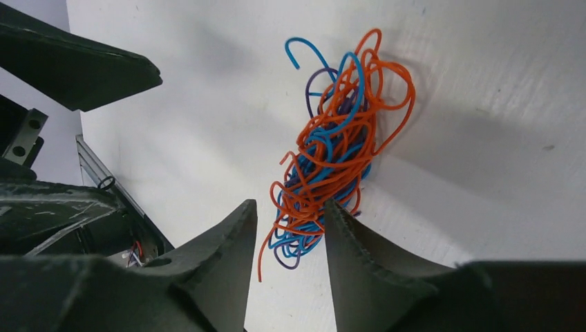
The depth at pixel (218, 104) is 26 cm.
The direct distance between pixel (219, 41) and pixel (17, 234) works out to 18 cm.
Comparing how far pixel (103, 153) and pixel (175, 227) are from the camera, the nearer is pixel (175, 227).
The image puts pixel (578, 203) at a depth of 11 cm.
